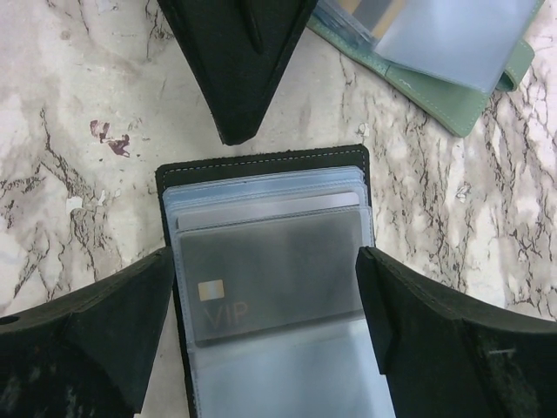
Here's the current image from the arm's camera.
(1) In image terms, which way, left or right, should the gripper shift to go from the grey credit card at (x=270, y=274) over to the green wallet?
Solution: Right.
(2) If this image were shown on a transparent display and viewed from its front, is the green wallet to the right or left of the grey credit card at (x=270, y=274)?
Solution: Right.
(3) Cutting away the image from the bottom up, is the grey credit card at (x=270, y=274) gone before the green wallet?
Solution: Yes.
